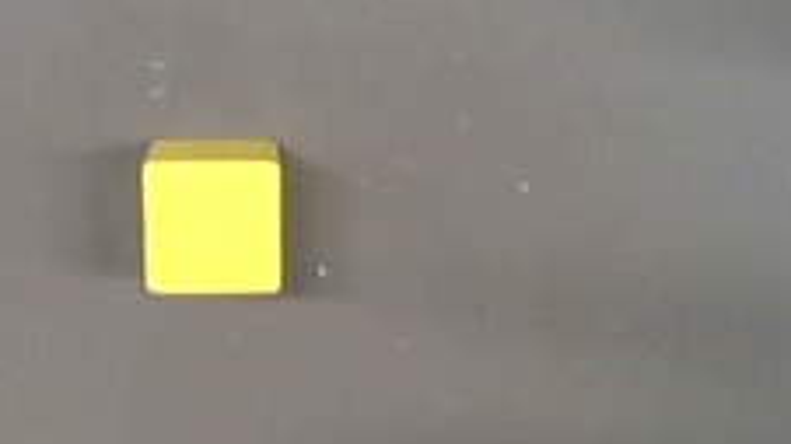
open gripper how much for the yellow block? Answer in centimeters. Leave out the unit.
5.0
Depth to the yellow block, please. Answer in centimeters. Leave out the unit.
49.5
